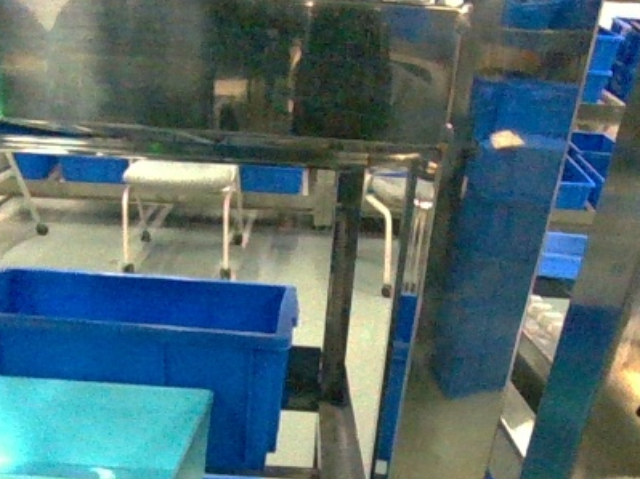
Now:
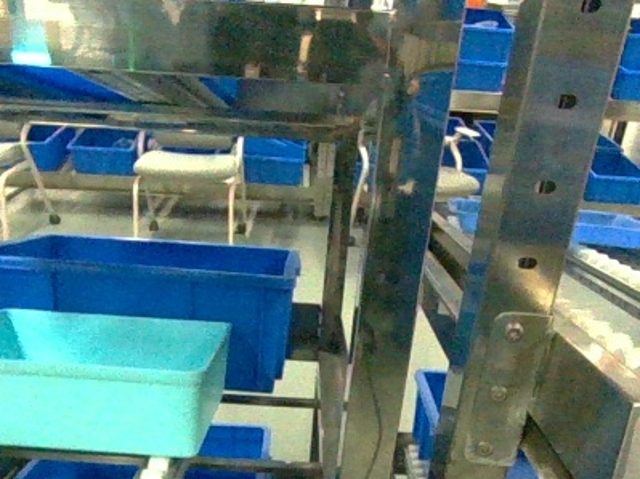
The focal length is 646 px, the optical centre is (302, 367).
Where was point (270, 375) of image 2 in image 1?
[260, 449]
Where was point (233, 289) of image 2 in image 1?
[215, 348]
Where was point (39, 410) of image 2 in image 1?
out of view
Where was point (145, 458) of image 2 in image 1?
out of view
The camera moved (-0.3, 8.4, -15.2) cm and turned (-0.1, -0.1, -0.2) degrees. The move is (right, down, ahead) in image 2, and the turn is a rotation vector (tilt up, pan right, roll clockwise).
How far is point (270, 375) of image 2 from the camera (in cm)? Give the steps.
Match in image 1: (260, 449)
Lens distortion: small
Without the rotation = (260, 449) rotated by (0.1, 0.1, 0.2) degrees = (261, 448)
Shift in y = 448 - 375 = 73 px
Pixels from centre = 448 - 367 = 81 px
Depth = (focal length × move down - pixels from centre × move ahead) / shift = (646 × 8.4 - 81 × (-15.2)) / 73 = (5426.4 - (-1231.2)) / 73 = 6657.6 / 73 = 91.2 cm
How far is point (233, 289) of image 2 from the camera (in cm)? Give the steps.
Match in image 1: (215, 348)
Lens distortion: small
Without the rotation = (215, 348) rotated by (0.1, 0.1, 0.2) degrees = (216, 347)
Shift in y = 347 - 289 = 58 px
Pixels from centre = 347 - 367 = -20 px
Depth = (focal length × move down - pixels from centre × move ahead) / shift = (646 × 8.4 - (-20) × (-15.2)) / 58 = (5426.4 - 304) / 58 = 5122.4 / 58 = 88.3 cm
